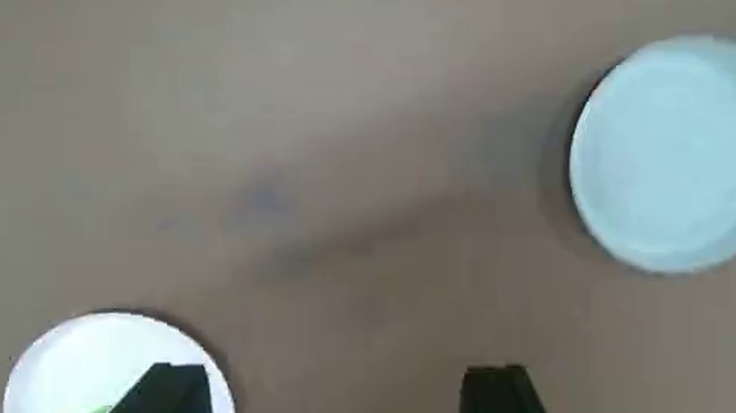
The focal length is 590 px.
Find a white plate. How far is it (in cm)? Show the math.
Location: (685, 140)
Edge pixels: (683, 38), (683, 271)
Span in pixels = 271 - 38 = 233 px
True span: about 18.7 cm
Depth = focal length * true span / span in pixels = 590 * 18.7 / 233 = 47.4 cm
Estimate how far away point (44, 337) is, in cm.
46.5
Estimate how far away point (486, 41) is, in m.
0.459
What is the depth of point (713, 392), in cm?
50.8
